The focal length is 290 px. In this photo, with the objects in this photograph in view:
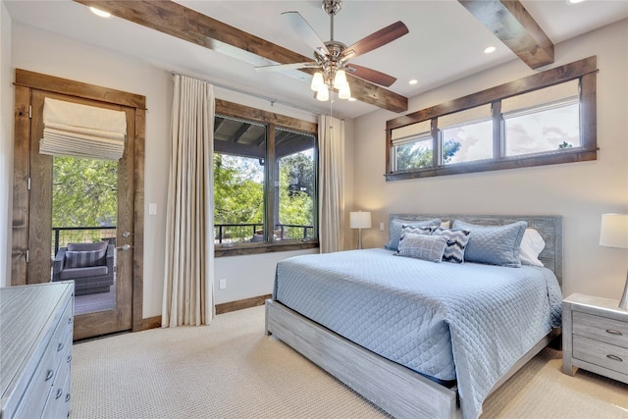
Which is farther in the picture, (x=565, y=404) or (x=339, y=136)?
(x=339, y=136)

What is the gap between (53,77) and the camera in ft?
8.52

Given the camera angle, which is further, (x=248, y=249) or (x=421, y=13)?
(x=248, y=249)

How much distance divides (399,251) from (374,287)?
1.33 metres

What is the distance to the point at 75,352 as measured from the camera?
2.52 meters

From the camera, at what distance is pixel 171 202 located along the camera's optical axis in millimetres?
3137

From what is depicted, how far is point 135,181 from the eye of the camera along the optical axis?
2.99m

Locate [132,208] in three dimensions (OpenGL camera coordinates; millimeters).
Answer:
(-1890, 10, -2988)

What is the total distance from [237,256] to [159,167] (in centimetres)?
142

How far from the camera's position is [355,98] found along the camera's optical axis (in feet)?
11.6

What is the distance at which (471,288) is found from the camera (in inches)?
71.9

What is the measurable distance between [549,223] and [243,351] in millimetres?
3147

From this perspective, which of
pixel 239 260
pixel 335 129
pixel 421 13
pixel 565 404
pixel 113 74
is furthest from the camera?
pixel 335 129

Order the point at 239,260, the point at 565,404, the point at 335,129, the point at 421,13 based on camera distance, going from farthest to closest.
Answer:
the point at 335,129 → the point at 239,260 → the point at 421,13 → the point at 565,404

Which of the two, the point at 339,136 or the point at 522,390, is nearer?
the point at 522,390

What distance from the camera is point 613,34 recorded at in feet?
8.17

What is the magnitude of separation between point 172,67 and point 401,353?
3.50m

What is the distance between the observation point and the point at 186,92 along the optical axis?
10.6 feet

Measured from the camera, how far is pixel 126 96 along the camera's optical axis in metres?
2.93

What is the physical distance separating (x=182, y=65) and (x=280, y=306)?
9.09 feet

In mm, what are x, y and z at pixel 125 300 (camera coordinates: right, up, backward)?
(-1949, -942, -2953)

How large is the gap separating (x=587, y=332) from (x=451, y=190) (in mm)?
1901

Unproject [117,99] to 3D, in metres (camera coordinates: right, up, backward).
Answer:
(-1.98, 1.11, -2.88)
